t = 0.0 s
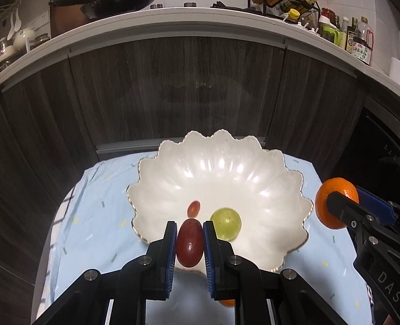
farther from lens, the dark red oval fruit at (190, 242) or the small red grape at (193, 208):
the small red grape
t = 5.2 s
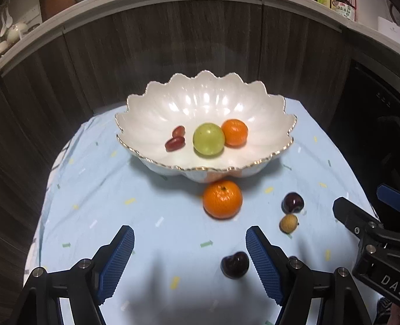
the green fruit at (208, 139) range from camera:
25.4 cm
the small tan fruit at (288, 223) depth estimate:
18.6 cm
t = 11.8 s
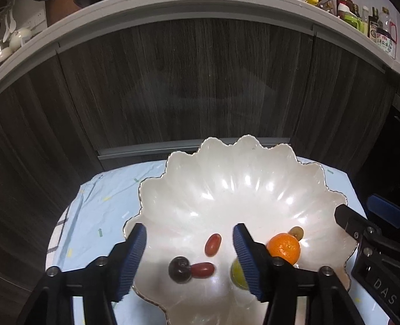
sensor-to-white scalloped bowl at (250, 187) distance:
27.8 cm
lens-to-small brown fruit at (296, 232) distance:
20.8 cm
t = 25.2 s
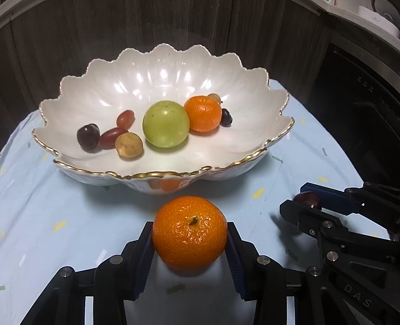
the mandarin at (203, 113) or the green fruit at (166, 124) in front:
the green fruit
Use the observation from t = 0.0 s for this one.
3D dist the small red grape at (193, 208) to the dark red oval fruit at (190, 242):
18.2 cm
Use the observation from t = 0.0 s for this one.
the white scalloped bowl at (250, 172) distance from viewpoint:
35.2 cm
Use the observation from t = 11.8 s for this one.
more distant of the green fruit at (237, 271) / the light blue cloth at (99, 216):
the light blue cloth
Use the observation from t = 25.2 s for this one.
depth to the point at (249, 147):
17.1 cm
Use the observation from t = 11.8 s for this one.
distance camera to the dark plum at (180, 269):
16.8 cm
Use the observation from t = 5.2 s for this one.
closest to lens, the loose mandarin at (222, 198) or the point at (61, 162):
the loose mandarin at (222, 198)
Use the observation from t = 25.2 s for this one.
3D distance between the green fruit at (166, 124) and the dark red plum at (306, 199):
13.9 cm
